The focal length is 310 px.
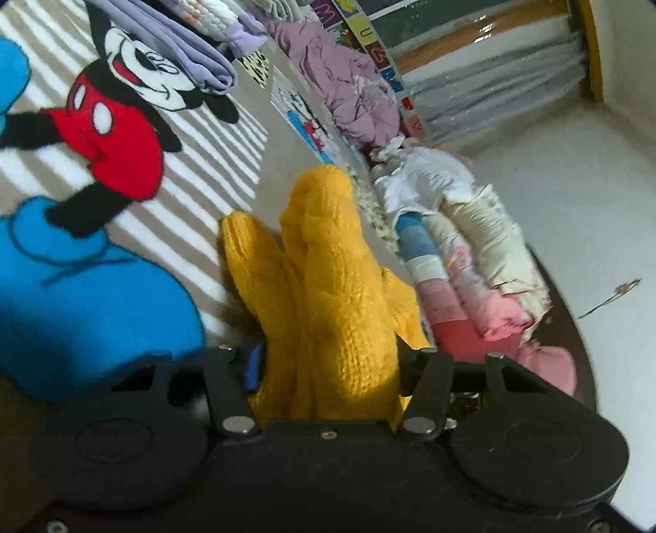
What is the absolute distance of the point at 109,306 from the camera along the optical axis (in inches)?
3.77

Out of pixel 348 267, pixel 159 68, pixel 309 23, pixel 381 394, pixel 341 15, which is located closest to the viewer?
pixel 381 394

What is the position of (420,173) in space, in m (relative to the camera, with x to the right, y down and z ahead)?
(0.344, -0.341, 1.089)

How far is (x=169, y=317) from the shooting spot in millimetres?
123

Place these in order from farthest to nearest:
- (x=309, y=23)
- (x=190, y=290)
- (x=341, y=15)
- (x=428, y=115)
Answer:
1. (x=428, y=115)
2. (x=341, y=15)
3. (x=309, y=23)
4. (x=190, y=290)

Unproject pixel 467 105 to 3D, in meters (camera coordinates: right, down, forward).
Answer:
(0.829, -0.945, 1.526)

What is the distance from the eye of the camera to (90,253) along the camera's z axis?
3.77 inches

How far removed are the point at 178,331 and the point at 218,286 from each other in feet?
0.142

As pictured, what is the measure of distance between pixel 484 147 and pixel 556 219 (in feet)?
2.464

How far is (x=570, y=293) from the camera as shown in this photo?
3.601 ft

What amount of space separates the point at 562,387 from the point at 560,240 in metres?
0.787

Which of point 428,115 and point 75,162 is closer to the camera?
point 75,162

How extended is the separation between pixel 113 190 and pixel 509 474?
17.5 cm

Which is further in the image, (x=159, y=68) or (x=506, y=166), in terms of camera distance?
(x=506, y=166)

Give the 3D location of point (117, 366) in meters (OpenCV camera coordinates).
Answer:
(-0.078, 0.038, 0.088)

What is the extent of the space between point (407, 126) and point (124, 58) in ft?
5.720

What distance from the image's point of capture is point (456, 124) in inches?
64.00

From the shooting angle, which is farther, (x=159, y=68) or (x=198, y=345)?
(x=159, y=68)

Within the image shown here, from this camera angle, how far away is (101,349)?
85 millimetres

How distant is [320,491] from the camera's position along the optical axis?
4.2 centimetres

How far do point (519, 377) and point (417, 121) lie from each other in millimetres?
1837

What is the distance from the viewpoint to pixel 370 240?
0.609 m

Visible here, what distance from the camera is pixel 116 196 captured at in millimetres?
118
